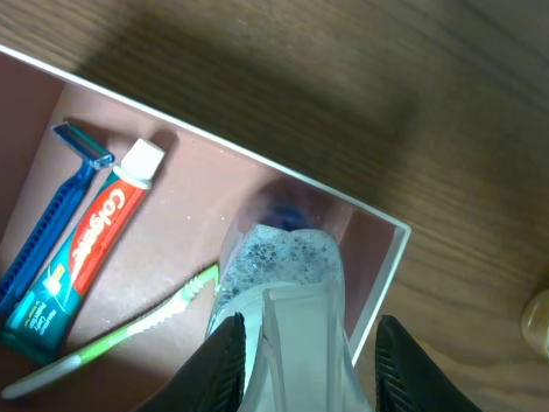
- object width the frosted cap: 1.7 cm
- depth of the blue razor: 20.0 cm
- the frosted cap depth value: 20.7 cm
